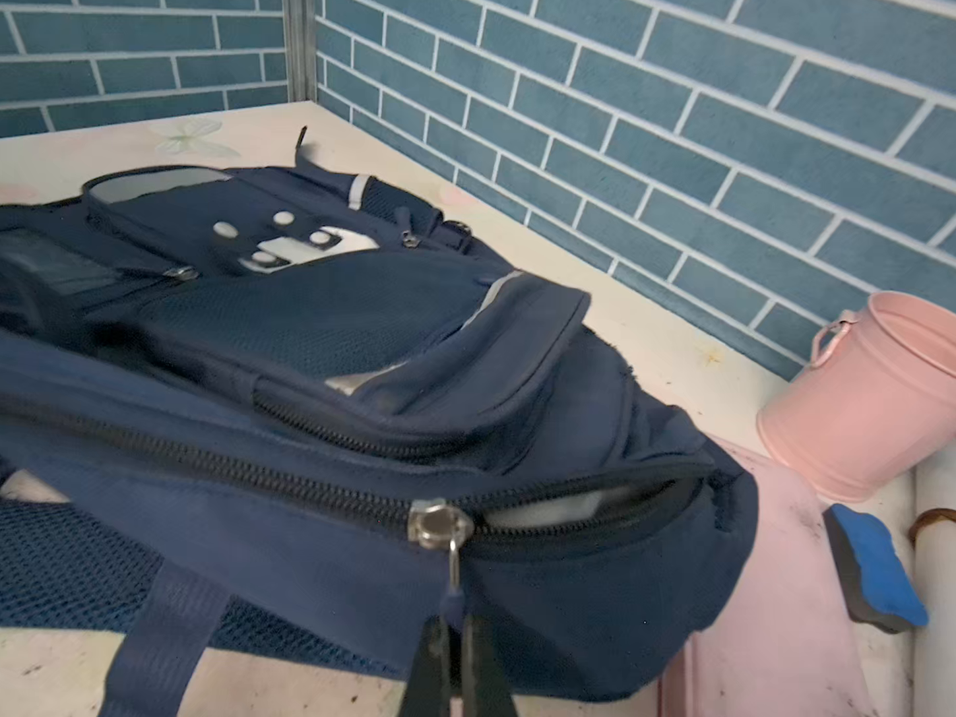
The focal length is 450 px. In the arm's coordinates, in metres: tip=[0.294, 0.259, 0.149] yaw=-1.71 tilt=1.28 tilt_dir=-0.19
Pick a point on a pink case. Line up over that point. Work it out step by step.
Pink case: pixel (763, 686)
Spot straight below the gripper: (446, 640)
Offset right in the image ~ 0.169 m
Offset up in the image ~ 0.024 m, ignoring height (the point only appears below the landing spot because of the viewpoint)
Image right, in the arm's axes = (cos(yaw), sin(yaw)) = (cos(-1.71), sin(-1.71)) = (-0.139, -0.990)
Image up, in the arm's axes = (-sin(yaw), cos(yaw)) = (0.990, -0.139)
Move = offset right * image right + offset up * image up = 0.169 * (-0.139, -0.990) + 0.024 * (0.990, -0.139) = (0.000, -0.171) m
Goal = tip + move = (0.294, 0.259) + (0.000, -0.171) = (0.294, 0.088) m
Length of the move = sqrt(0.000**2 + (-0.171)**2) = 0.171 m
Already lined up (within 0.02 m)? 0.171 >= 0.02, so no
